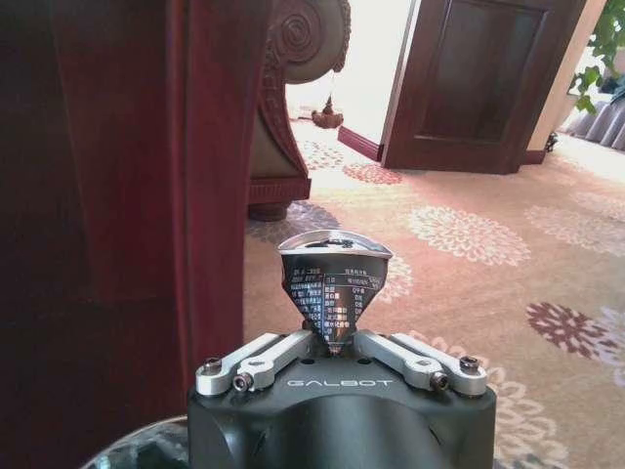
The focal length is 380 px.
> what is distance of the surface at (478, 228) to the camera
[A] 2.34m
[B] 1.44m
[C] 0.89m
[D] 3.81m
B
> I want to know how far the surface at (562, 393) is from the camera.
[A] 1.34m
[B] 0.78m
B
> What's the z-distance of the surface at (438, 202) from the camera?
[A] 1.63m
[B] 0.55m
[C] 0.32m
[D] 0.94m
A
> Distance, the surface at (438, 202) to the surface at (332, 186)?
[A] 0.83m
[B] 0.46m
B
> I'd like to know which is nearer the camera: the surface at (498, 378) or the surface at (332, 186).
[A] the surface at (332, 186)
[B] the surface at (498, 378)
B
